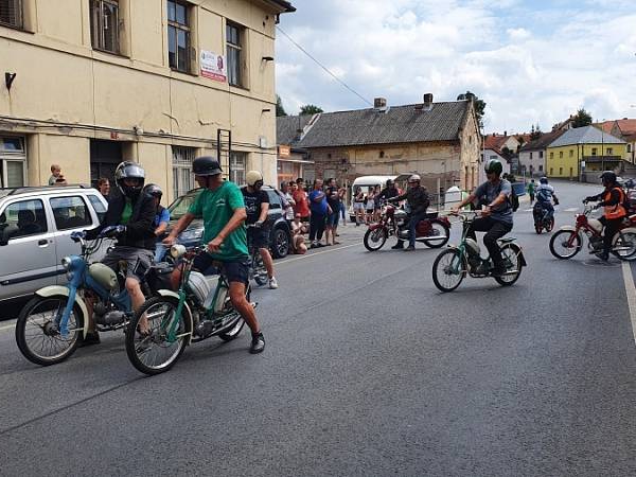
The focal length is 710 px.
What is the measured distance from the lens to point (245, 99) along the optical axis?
23455 mm

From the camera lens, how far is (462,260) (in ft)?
32.8

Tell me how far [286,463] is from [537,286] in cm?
721

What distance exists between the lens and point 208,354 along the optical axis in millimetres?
6420

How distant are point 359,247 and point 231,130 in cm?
715

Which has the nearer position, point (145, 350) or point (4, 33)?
point (145, 350)

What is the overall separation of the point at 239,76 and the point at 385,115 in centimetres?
3808

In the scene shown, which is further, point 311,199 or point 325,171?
point 325,171

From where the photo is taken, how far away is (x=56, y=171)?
1314 cm

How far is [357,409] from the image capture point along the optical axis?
4818mm

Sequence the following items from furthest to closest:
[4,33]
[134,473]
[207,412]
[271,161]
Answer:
[271,161] → [4,33] → [207,412] → [134,473]

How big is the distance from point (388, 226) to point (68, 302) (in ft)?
38.3

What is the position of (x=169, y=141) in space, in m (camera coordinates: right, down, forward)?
(-4.12, -2.68, 19.60)

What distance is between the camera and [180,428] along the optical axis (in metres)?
4.47

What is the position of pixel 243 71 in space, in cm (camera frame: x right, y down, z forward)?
(-249, -555, 2361)

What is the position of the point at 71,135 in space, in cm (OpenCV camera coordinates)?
(-560, -235, 1609)

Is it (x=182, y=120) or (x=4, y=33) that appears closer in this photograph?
(x=4, y=33)

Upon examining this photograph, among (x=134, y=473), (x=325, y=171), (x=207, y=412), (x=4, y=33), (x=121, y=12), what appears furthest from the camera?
(x=325, y=171)

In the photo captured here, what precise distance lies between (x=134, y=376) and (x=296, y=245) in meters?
10.5

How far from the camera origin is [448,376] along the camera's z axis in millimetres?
5596

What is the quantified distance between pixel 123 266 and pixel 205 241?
2.65 ft

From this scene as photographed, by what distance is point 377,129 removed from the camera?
193ft

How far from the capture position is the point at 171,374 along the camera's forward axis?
574 cm
